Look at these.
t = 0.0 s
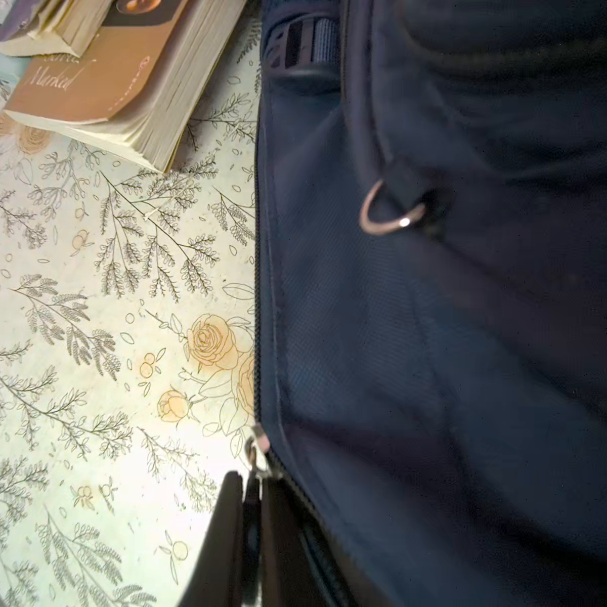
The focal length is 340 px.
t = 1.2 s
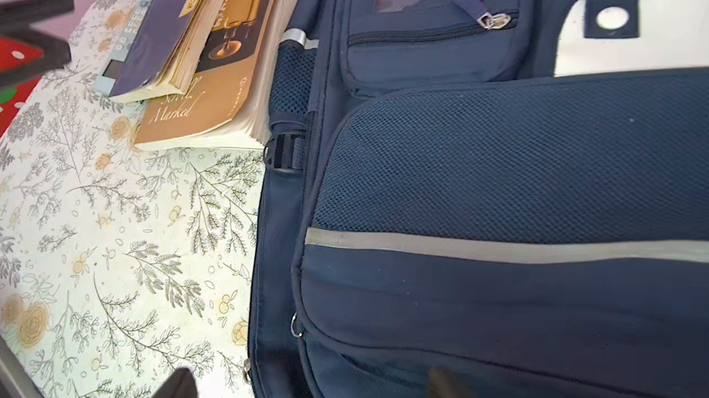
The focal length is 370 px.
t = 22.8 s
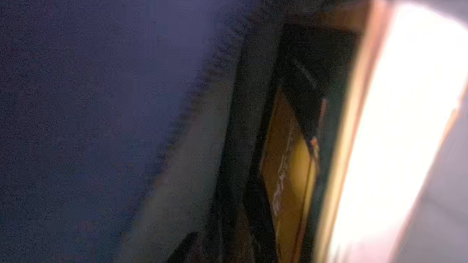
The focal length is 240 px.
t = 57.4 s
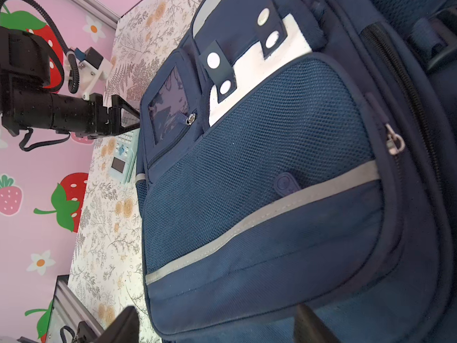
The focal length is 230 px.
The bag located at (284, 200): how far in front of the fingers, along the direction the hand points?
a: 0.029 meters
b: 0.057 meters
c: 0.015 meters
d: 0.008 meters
b: 0.057 meters
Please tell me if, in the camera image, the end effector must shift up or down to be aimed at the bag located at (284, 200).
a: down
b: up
b: up
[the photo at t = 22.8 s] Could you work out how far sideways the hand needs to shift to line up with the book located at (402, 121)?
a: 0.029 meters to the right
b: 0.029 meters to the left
a: 0.029 meters to the right
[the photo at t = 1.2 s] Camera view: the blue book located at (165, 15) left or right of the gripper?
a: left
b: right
a: left
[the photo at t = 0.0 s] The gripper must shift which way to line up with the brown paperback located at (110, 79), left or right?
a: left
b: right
a: left
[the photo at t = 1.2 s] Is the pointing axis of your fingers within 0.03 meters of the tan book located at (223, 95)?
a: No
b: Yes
a: No
